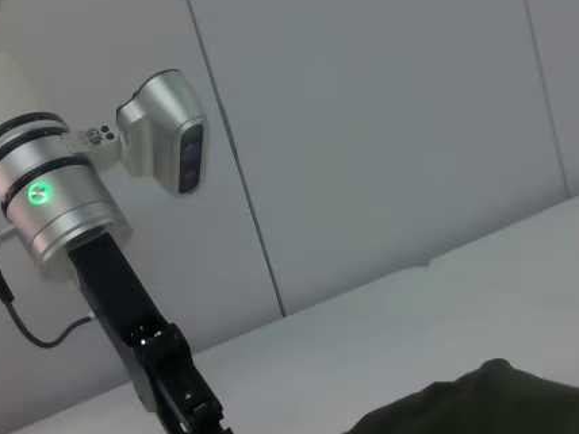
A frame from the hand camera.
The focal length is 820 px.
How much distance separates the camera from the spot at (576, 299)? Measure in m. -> 0.697 m.
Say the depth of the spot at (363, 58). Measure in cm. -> 88.1 cm.
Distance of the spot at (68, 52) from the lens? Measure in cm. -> 76.4 cm.
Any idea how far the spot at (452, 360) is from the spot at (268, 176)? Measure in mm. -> 304 mm.
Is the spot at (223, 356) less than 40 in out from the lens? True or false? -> True.
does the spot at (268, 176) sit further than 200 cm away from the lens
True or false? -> False.
